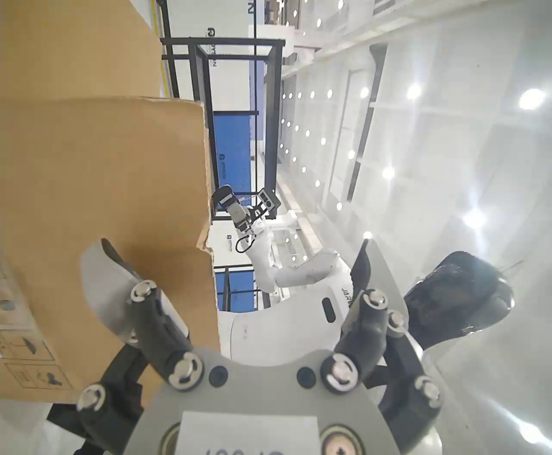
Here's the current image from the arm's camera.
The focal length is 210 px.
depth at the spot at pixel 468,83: 2.6 m
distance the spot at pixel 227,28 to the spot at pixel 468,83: 3.4 m
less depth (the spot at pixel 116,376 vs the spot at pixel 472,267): the spot at pixel 116,376
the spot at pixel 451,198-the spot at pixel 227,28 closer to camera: the spot at pixel 227,28
